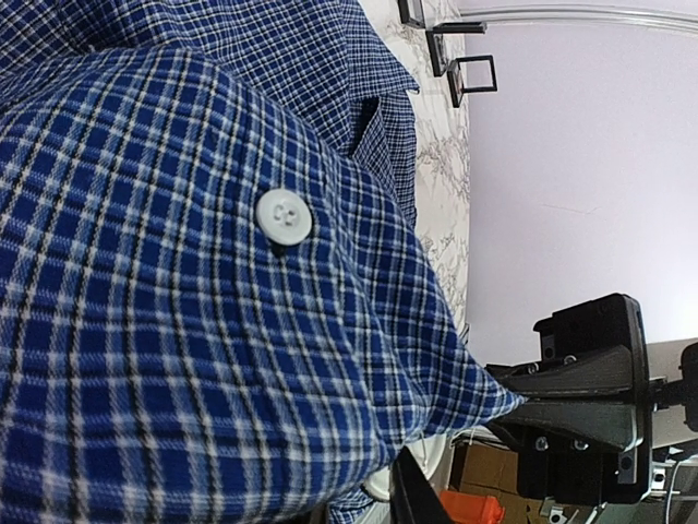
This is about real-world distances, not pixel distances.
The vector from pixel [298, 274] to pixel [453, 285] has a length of 59.1 cm.
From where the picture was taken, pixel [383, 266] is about 10.4 cm away.
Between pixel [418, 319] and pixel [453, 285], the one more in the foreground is pixel [418, 319].
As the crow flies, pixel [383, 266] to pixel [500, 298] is 75.1 cm.
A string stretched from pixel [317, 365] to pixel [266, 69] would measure 13.8 cm.
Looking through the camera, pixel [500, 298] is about 78.3 cm away.
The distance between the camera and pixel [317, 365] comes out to 6.7 cm.
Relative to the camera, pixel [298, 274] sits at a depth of 7.6 cm.
